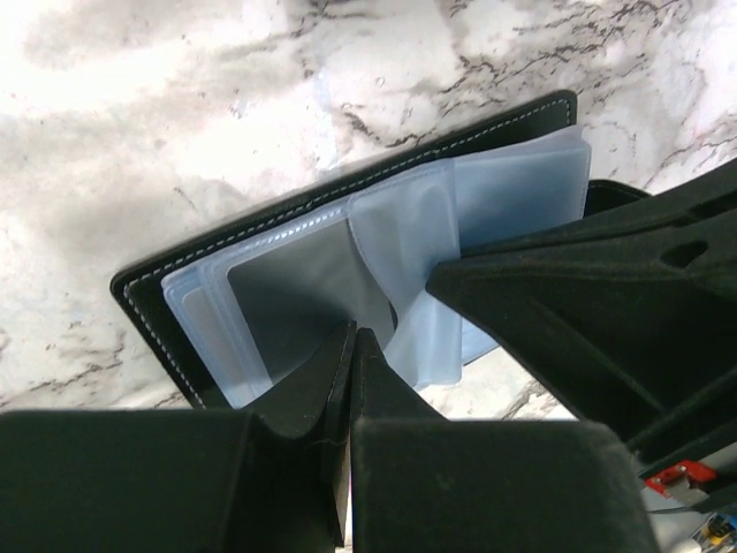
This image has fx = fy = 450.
Q: Camera-to-surface at <568, 403> range? No need to be exact. Use a full sentence.
A: Looking through the camera, the surface at <568, 403> is about 14 cm away.
Q: In this picture, how far from the camera is the surface at <248, 181>? No need to be exact. Use a full sentence.
A: From where the picture was taken, the surface at <248, 181> is about 12 cm away.
Q: distance from camera to the surface at <77, 395>? No need to be exact. Use a full sentence.
A: In camera coordinates, the surface at <77, 395> has a depth of 13 cm.
Q: Please compare the surface at <577, 75> and the surface at <487, 373> and say which is nearer to the camera. Use a full sentence.
A: In the comparison between the surface at <577, 75> and the surface at <487, 373>, the closer to the camera is the surface at <577, 75>.
Q: Out of the surface at <598, 130> and the surface at <96, 294>, which one is the farther away? Use a full sentence.
A: Of the pair the surface at <598, 130> and the surface at <96, 294>, the one farther out is the surface at <598, 130>.
Q: Give me the direct distance from the surface at <568, 403> to the surface at <77, 395>. No need to be exact. Use a full sentence.
A: The surface at <568, 403> and the surface at <77, 395> are 15 cm apart.
